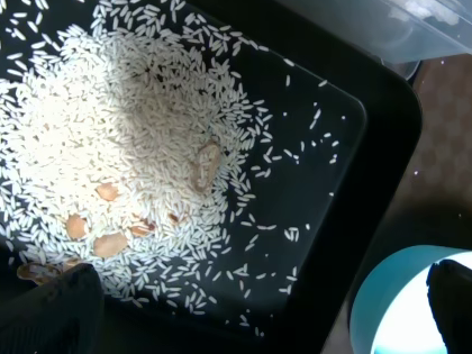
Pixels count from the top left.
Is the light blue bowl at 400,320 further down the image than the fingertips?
yes

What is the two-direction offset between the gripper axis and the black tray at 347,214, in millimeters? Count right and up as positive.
(+53, -59)

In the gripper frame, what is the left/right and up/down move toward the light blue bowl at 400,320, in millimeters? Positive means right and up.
(+97, -144)

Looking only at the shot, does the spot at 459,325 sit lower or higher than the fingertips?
lower

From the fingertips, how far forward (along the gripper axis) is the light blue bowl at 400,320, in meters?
0.105

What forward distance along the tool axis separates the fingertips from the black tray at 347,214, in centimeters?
11.2

